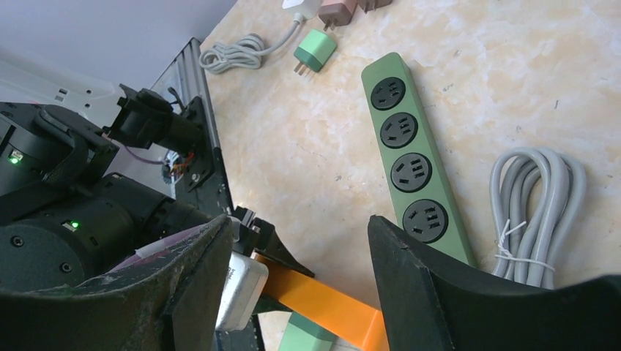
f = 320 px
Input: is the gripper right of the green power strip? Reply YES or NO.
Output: NO
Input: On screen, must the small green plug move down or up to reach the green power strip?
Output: down
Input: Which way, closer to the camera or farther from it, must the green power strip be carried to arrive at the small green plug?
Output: farther
